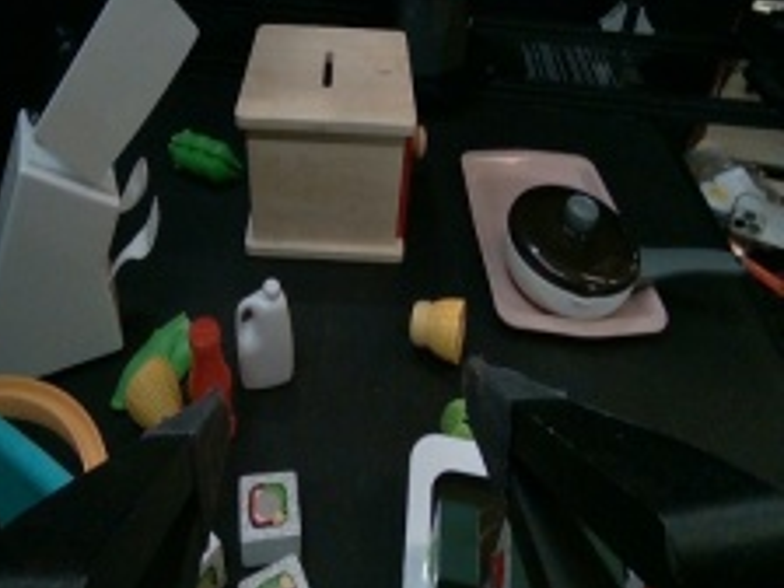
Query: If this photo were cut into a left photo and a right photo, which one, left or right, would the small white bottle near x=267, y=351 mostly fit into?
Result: left
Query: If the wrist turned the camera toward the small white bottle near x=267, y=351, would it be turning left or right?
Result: left
